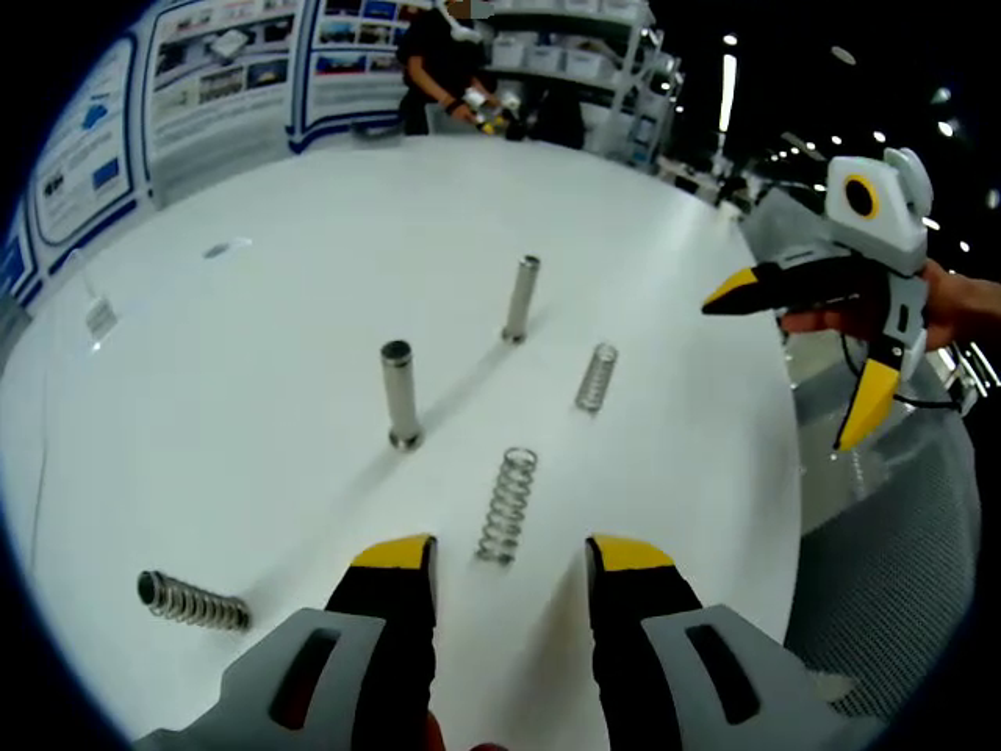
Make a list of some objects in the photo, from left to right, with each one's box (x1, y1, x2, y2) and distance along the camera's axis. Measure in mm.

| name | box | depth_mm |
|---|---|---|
| metal pin | [382, 340, 422, 451] | 143 |
| metal spring | [475, 447, 538, 565] | 131 |
| metal pin | [502, 255, 541, 344] | 175 |
| metal spring | [576, 343, 618, 413] | 187 |
| white storage bin | [580, 102, 632, 153] | 1673 |

